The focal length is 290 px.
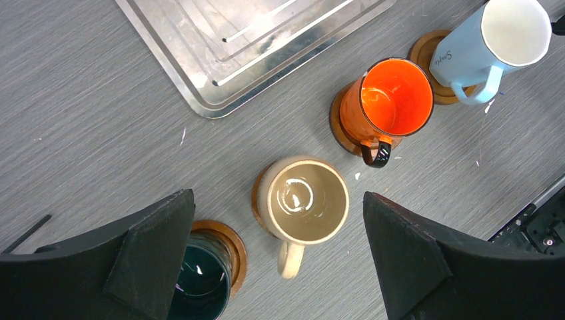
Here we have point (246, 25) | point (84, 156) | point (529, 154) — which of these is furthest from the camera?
point (529, 154)

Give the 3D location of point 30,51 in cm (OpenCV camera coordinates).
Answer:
(-32.3, -14.2, 36.5)

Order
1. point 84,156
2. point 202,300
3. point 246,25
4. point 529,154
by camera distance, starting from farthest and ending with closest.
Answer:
point 529,154 > point 246,25 > point 84,156 > point 202,300

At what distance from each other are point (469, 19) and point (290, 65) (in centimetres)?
21.9

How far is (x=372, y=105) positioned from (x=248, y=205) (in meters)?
0.219

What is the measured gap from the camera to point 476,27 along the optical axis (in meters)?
0.309

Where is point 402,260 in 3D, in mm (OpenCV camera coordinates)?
(42, 35, 101)

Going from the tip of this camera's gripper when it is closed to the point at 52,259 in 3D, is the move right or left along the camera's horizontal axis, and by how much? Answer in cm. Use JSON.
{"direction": "left", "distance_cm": 4.5}

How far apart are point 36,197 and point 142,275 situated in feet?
1.205

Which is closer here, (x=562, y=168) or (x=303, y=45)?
(x=303, y=45)

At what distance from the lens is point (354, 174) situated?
15.79 inches

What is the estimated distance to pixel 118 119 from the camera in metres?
0.372

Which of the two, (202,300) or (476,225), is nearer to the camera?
(202,300)

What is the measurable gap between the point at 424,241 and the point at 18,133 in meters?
0.465

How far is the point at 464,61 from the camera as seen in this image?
34.0 centimetres

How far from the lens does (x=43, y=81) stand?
36.5 cm

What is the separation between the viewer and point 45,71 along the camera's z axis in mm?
366

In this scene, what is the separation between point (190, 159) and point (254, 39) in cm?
18.7

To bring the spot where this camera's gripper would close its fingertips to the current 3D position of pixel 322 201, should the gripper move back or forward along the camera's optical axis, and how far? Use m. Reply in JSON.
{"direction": "forward", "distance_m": 0.202}

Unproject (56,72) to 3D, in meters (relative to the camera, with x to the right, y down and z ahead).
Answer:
(-0.291, -0.116, 0.367)

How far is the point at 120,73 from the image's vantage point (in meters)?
0.376

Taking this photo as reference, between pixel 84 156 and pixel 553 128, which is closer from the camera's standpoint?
pixel 84 156

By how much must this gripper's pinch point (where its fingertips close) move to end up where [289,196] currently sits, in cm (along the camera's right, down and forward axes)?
(1.2, 2.7, 22.6)

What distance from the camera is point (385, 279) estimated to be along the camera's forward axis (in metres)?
0.118

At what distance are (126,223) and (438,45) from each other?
43.1cm

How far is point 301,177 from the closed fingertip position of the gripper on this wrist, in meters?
0.223

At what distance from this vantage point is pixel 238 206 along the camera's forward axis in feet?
1.250
